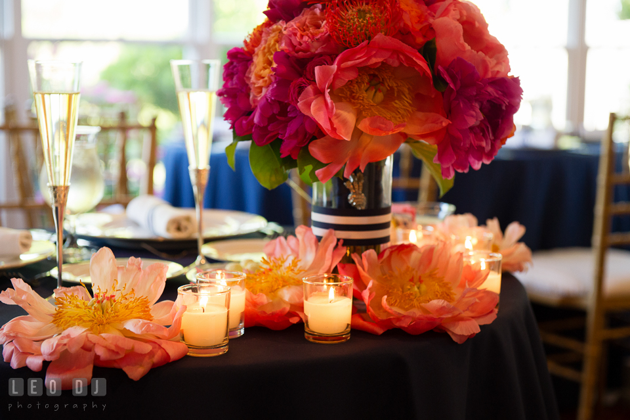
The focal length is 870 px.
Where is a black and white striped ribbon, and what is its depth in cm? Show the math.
Pixel: (353, 224)
Opposite edges: (311, 220), (390, 228)
Span in pixels = √((390 − 311)² + (228 − 220)²) = 79 px
Actual span ≈ 8.9 cm
Distance = focal length × actual span / span in pixels = 870 × 8.9 / 79 = 98.0 cm
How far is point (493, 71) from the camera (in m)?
0.906
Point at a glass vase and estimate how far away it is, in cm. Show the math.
Pixel: (356, 208)
Opposite edges: (341, 261), (391, 157)
Span in pixels = √((391 − 341)² + (261 − 157)²) = 115 px
Actual span ≈ 13.0 cm
Distance = focal length × actual span / span in pixels = 870 × 13.0 / 115 = 98.3 cm
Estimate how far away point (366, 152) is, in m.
0.906
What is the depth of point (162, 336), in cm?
82.5
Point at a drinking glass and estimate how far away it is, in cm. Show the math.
Pixel: (56, 131)
Opposite edges: (54, 62), (60, 286)
Span in pixels = √((60 − 54)² + (286 − 62)²) = 224 px
Actual span ≈ 24.5 cm
Distance = focal length × actual span / span in pixels = 870 × 24.5 / 224 = 95.2 cm
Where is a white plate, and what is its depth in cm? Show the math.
Pixel: (140, 234)
Opposite edges: (76, 231), (266, 224)
Span in pixels = √((266 − 76)² + (231 − 224)²) = 190 px
Actual span ≈ 30.1 cm
Distance = focal length × actual span / span in pixels = 870 × 30.1 / 190 = 137.8 cm
